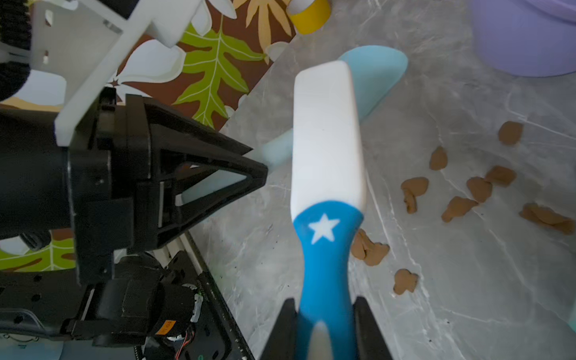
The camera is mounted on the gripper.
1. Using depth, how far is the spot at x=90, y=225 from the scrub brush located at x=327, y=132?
~109 mm
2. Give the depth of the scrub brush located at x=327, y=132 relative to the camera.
~126 mm
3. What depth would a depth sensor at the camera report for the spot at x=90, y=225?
~126 mm
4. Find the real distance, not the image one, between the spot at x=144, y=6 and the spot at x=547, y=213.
~344 mm
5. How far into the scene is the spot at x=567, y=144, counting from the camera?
~239 mm
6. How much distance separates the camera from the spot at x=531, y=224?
~235 mm
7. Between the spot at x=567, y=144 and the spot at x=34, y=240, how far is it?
~426 mm
